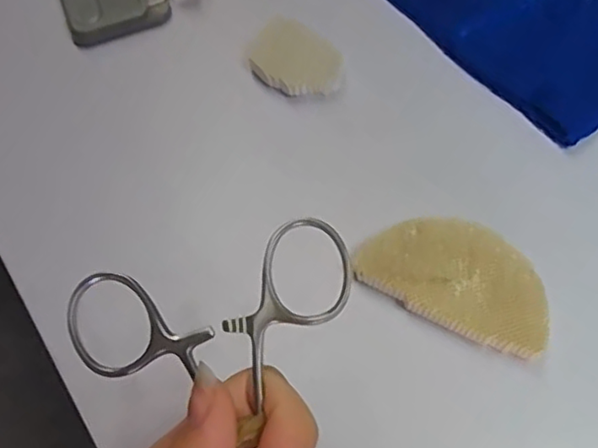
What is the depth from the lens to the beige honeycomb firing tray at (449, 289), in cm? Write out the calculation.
Edge pixels: (353, 251), (547, 344)
Physical span across the line of sight: about 8.4 cm
Span in pixels = sqrt((547 - 353)^2 + (344 - 251)^2) = 215 px
Focal length: about 630 px
Depth = focal length * physical span / span in pixels = 630 * 8.4 / 215 = 24.6 cm
